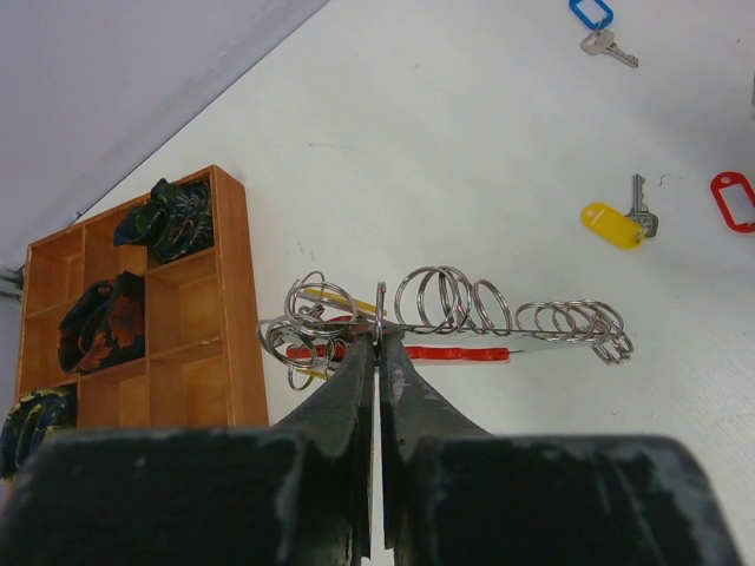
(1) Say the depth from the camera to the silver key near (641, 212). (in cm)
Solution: 34.3 cm
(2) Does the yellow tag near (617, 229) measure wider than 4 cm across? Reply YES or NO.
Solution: NO
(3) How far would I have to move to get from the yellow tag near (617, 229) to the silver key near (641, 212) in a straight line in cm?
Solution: 2.2 cm
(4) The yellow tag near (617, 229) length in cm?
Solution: 4.8 cm
